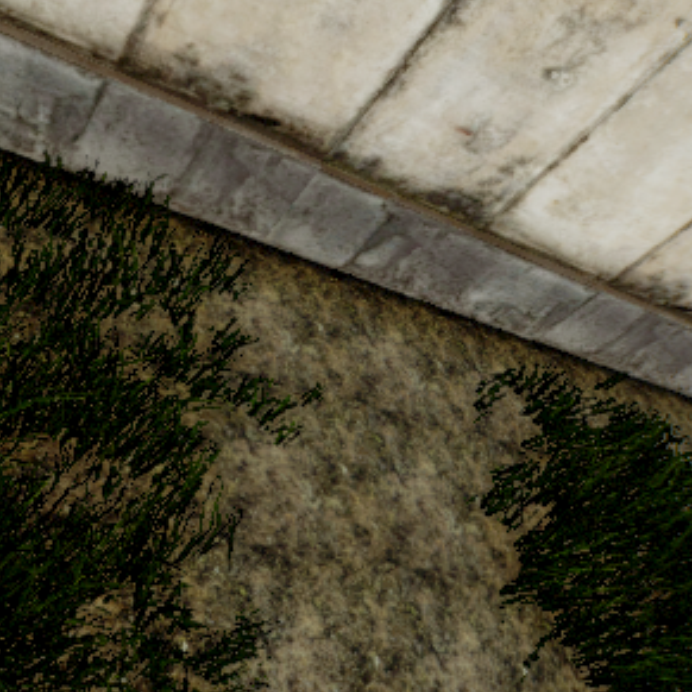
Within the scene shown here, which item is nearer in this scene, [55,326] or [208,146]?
[55,326]

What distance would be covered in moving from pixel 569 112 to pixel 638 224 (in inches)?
46.6

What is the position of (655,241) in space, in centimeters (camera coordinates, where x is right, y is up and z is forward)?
(203, 70, 532)

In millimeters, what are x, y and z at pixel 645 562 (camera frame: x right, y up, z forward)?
(1956, -1434, 5314)

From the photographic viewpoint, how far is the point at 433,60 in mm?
3883

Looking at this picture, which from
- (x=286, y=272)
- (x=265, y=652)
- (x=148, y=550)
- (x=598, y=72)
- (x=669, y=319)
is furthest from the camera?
(x=669, y=319)

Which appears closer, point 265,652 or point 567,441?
point 265,652

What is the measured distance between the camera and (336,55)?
12.3ft

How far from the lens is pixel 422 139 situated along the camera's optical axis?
4.27 meters

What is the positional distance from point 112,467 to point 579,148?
3.17m

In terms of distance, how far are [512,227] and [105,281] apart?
260 cm

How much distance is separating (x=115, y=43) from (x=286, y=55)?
83cm

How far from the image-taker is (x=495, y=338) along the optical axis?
601 centimetres

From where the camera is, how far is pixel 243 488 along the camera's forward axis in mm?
3723

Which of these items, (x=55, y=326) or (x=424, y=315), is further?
(x=424, y=315)

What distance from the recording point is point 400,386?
4951 mm

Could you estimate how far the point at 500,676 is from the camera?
406 centimetres

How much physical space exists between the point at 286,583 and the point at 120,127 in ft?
7.95

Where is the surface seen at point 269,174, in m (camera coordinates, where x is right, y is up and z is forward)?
(-0.45, 0.96, 4.24)

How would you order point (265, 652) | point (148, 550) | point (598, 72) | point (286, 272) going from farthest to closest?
point (286, 272) → point (598, 72) → point (265, 652) → point (148, 550)

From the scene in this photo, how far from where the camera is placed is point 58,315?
10.8 feet

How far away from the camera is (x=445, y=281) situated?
525 centimetres

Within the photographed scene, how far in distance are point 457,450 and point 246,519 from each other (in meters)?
1.76
